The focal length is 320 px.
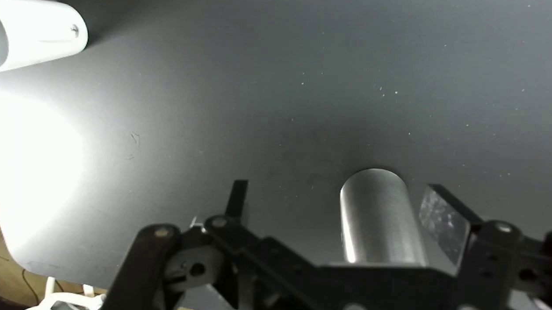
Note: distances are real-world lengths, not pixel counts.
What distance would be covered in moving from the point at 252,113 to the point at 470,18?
11.27 inches

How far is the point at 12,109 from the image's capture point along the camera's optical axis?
529 mm

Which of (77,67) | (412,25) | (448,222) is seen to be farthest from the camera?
(77,67)

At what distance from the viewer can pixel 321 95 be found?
0.430m

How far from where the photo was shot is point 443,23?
0.372m

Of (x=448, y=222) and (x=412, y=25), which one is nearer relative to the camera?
(x=448, y=222)

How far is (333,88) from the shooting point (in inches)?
16.68

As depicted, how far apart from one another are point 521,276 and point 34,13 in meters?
0.479

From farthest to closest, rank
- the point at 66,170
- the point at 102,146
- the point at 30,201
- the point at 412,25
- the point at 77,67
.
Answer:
the point at 30,201, the point at 66,170, the point at 102,146, the point at 77,67, the point at 412,25

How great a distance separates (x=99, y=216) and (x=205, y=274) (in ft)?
1.858

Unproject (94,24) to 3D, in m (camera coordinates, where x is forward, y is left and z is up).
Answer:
(0.448, 0.251, 0.181)

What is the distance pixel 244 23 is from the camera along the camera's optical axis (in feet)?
1.350

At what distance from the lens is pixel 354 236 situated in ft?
1.125

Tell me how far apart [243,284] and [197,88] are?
0.396m

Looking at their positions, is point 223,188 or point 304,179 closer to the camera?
point 304,179

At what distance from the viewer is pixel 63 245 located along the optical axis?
2.096ft

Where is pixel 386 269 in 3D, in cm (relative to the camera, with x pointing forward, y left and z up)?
(9.5, -3.3, -3.4)

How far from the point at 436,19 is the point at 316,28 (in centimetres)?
13.7

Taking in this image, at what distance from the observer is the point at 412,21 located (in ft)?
1.237

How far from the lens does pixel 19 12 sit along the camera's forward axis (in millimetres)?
341

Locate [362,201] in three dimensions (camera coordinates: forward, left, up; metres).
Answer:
(0.390, -0.105, -0.056)

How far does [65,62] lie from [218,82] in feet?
0.779

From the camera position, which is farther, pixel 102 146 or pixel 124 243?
pixel 124 243
